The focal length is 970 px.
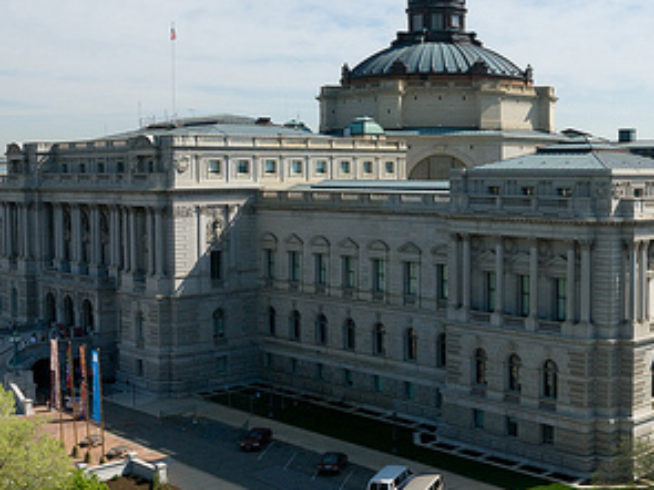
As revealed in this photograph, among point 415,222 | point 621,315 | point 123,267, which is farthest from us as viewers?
point 123,267

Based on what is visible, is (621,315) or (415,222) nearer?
(621,315)

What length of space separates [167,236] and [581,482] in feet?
116

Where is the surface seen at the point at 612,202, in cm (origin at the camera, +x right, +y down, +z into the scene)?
(1498, -221, 5023)

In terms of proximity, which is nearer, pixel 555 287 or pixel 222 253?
pixel 555 287

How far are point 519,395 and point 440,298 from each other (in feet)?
35.1

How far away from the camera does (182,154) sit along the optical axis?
234 feet

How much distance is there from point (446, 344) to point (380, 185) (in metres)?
19.0

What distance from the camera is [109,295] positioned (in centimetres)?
7737

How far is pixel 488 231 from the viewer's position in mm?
55171

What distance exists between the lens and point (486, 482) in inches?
1977

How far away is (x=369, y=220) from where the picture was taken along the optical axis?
67.4 m

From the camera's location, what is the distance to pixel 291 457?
55998 millimetres

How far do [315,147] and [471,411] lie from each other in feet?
101

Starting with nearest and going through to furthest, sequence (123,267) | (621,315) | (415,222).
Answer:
(621,315)
(415,222)
(123,267)

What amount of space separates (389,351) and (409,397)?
3.58 meters

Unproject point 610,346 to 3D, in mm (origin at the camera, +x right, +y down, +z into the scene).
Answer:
(15010, 5383, 50411)

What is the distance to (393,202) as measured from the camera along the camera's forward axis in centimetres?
6549

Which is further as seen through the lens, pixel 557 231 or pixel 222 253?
pixel 222 253

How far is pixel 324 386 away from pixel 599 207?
27.3 m

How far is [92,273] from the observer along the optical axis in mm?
79807

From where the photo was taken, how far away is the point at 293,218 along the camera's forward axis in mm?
72842

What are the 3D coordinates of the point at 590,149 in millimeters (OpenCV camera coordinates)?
(15440, -5569, 56311)
